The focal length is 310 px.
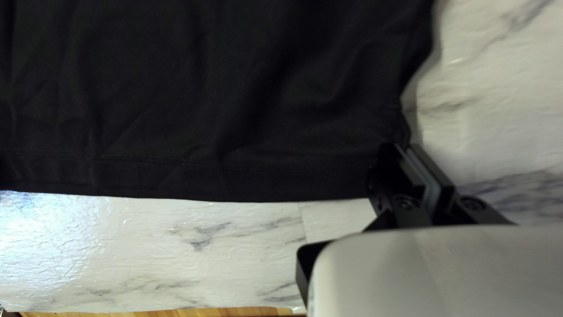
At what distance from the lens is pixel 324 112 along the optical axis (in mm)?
162

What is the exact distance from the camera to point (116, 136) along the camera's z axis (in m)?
0.189

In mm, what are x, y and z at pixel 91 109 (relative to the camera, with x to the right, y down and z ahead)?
(-107, -30, 183)

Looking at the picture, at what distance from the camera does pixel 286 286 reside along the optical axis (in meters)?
0.230

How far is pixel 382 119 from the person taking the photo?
0.158 m

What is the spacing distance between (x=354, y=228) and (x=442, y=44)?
0.114 m

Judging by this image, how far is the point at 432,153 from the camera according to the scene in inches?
6.54

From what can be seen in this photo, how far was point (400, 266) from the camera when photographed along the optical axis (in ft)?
0.233

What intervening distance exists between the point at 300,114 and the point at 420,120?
0.061 metres

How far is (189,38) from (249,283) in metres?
0.175

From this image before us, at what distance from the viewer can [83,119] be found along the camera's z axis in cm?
18.7

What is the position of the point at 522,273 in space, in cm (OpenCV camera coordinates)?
(5.5, 2.5, 6.8)

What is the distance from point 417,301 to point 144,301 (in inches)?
10.23

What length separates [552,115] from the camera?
0.149m

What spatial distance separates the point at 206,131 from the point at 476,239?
5.41 inches

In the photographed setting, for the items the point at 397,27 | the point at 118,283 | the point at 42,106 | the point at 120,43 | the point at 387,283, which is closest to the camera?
the point at 387,283

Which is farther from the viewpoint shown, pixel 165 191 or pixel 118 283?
pixel 118 283

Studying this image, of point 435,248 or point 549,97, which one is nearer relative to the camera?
point 435,248

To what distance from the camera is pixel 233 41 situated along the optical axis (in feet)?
0.495

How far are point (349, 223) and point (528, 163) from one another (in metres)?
0.099

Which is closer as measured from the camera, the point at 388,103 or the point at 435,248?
the point at 435,248

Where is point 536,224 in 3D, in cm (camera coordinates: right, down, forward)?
(15.1, 3.7, 17.6)

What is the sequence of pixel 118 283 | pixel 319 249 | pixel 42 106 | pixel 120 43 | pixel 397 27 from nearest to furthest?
pixel 319 249
pixel 397 27
pixel 120 43
pixel 42 106
pixel 118 283
